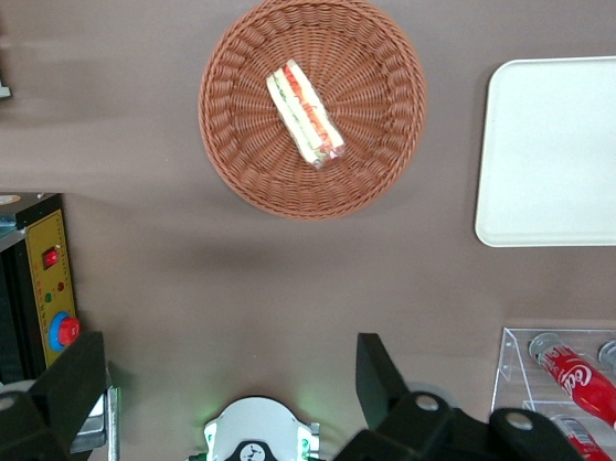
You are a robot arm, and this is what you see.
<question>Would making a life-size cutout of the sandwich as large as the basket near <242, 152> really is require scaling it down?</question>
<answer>No</answer>
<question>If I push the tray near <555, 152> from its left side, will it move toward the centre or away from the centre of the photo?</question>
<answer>Away from the centre</answer>
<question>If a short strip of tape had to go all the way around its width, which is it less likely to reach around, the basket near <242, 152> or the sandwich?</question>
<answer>The basket</answer>
